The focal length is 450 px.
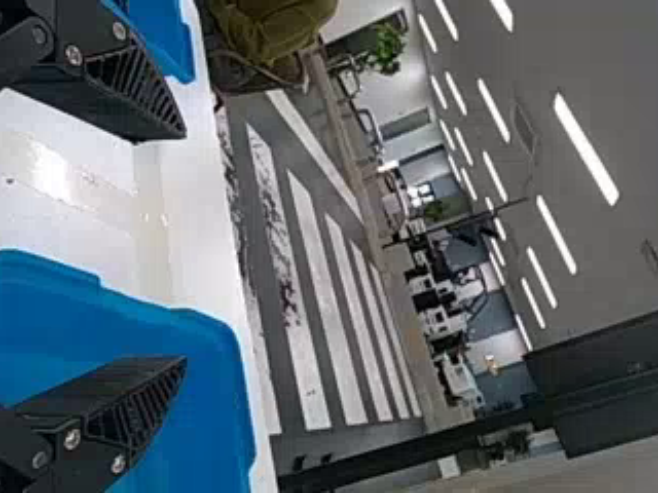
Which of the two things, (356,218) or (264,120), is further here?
(356,218)

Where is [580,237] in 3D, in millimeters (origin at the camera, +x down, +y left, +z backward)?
(-116, -3157, -5475)

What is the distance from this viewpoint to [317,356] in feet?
10.26

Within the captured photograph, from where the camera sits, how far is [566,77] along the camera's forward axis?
4254mm

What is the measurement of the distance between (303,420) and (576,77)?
12.614 ft

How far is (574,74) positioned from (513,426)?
12.721ft

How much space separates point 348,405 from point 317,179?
273.5 cm

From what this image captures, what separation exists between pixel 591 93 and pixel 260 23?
347.6 cm

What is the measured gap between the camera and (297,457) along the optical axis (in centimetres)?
231.3

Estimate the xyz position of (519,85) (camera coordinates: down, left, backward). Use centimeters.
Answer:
(-207.5, -244.4, -562.6)

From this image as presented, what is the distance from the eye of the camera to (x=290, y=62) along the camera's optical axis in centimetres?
194.2

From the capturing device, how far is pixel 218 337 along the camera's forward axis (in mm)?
404

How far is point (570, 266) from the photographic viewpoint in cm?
623.5

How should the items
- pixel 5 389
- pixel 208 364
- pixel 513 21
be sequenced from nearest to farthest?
pixel 5 389 → pixel 208 364 → pixel 513 21

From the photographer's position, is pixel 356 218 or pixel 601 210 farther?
pixel 356 218

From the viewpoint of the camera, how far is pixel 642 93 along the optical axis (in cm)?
313.6

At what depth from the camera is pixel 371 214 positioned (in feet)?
24.72

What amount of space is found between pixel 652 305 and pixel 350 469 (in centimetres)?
403.3

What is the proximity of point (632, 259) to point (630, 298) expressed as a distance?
0.61 metres

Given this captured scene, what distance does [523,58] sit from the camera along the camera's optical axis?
5.20 metres

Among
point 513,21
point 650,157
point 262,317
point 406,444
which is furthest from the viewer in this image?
point 513,21

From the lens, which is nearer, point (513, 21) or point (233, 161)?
point (233, 161)

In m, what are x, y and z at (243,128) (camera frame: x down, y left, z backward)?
(-0.888, 0.637, -3.363)
